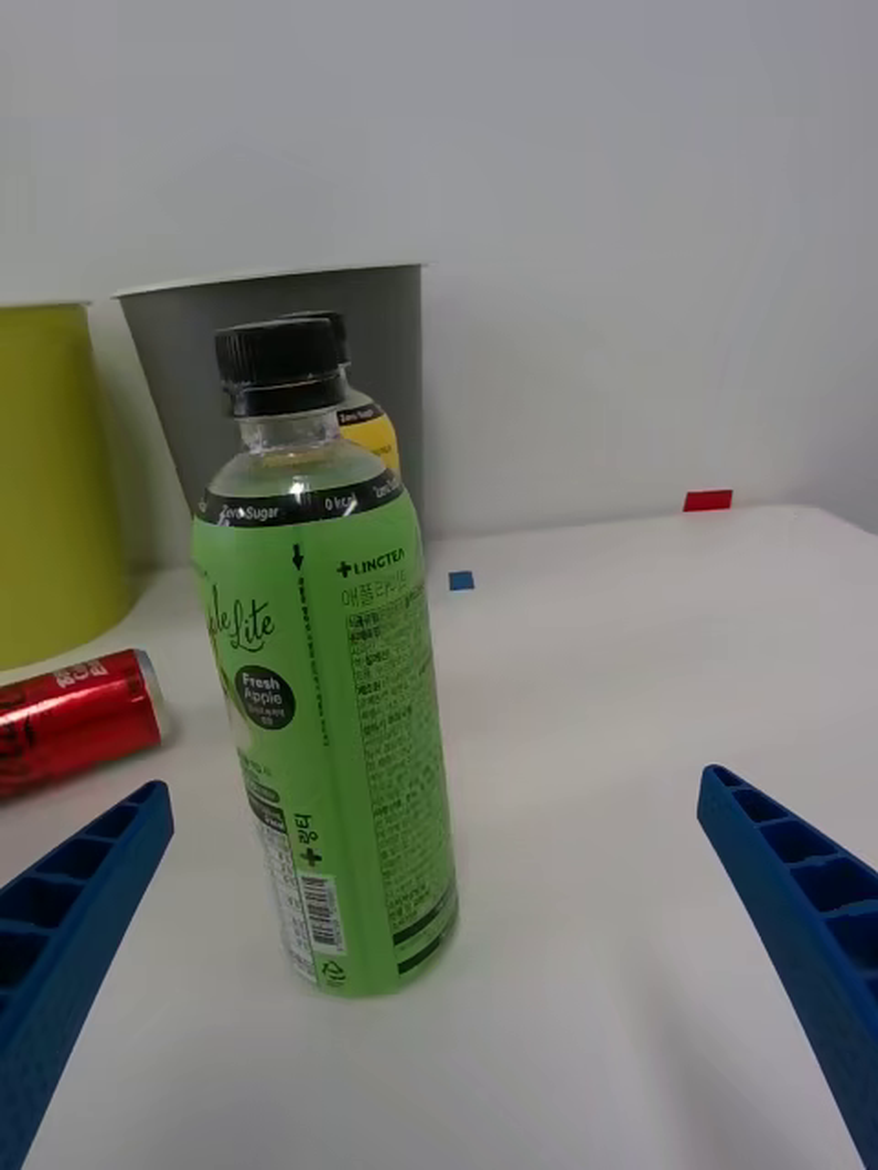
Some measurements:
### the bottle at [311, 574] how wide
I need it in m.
0.058 meters

